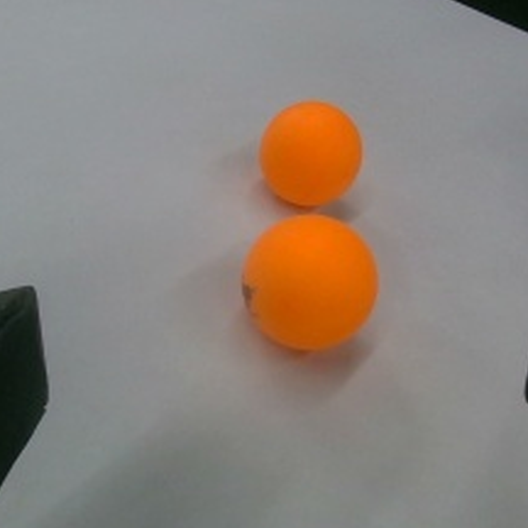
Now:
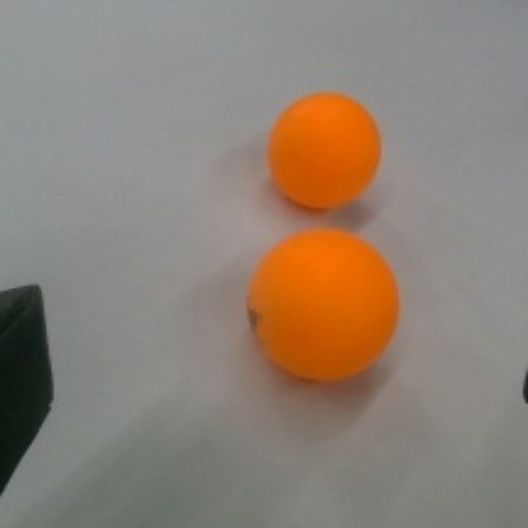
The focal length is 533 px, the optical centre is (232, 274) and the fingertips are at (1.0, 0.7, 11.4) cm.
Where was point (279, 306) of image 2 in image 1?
[271, 282]
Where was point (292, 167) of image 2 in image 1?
[281, 168]
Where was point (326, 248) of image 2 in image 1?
[314, 232]
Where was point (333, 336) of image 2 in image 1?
[320, 306]
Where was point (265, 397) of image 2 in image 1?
[258, 368]
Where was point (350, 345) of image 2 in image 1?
[335, 318]
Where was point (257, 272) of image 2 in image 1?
[251, 253]
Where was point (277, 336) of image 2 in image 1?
[269, 308]
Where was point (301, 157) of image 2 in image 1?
[290, 159]
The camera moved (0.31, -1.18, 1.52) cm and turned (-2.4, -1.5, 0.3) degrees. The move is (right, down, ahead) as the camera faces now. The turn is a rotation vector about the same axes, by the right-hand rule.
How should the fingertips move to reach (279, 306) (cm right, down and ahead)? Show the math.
Match in image 1: (271, 282)
Lens distortion: small
Without the rotation = (271, 282) rotated by (2.4, 1.5, -0.3) degrees = (285, 259)
Parallax in y = 259 - 306 = -47 px
Pixels from centre = 259 - 274 = -15 px
Depth = (focal length * move down - pixels from centre * move ahead) / parallax = (533 * (-1.18) - (-15) * 1.52) / (-47) = (-628.94 - (-22.8)) / (-47) = -606.14 / (-47) = 12.9 cm
Right of the camera = (x - centre x) * depth / focal length = (279 - 232) * 12.9 / 533 = 1.1 cm
Down from the camera = (y - centre y) * depth / focal length = (306 - 274) * 12.9 / 533 = 0.8 cm
Offset = (right, down, depth) - fingertips = (1.1, 0.8, 12.9) - (1.0, 0.7, 11.4) = (0.1, 0.1, 1.5) cm
Between the fingers? maybe
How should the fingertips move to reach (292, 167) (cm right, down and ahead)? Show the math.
Match in image 1: (281, 168)
Lens distortion: small
Without the rotation = (281, 168) rotated by (2.4, 1.5, -0.3) degrees = (295, 144)
Parallax in y = 144 - 167 = -23 px
Pixels from centre = 144 - 274 = -130 px
Depth = (focal length * move down - pixels from centre * move ahead) / parallax = (533 * (-1.18) - (-130) * 1.52) / (-23) = (-628.94 - (-197.6)) / (-23) = -431.34 / (-23) = 18.8 cm
Right of the camera = (x - centre x) * depth / focal length = (292 - 232) * 18.8 / 533 = 2.1 cm
Down from the camera = (y - centre y) * depth / focal length = (167 - 274) * 18.8 / 533 = -3.8 cm
Offset = (right, down, depth) - fingertips = (2.1, -3.8, 18.8) - (1.0, 0.7, 11.4) = (1.1, -4.5, 7.4) cm
Between the fingers? no
